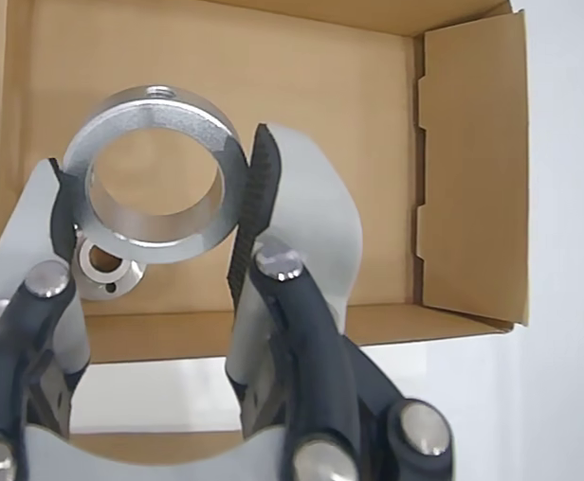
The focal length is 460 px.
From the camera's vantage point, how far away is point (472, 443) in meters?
1.207

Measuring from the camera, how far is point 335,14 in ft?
1.029

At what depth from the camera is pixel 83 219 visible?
0.367 feet

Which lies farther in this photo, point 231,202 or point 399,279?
point 399,279

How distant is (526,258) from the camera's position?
1.059 feet

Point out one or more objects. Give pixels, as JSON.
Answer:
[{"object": "silver ring", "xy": [151, 105]}]

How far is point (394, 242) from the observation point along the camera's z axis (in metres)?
0.365

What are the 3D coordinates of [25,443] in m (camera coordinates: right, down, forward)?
(-0.036, 0.028, 0.061)

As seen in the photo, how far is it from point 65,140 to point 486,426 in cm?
121.0

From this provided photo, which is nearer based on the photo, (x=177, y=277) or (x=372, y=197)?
(x=177, y=277)

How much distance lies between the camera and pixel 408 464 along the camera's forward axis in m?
0.075

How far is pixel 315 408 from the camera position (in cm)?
7.2

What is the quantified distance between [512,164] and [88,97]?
271mm

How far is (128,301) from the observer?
0.273 metres

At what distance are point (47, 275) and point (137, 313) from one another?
20.5 cm

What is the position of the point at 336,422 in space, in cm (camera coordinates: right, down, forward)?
(0.5, 2.4, 7.1)

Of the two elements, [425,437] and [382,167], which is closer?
[425,437]
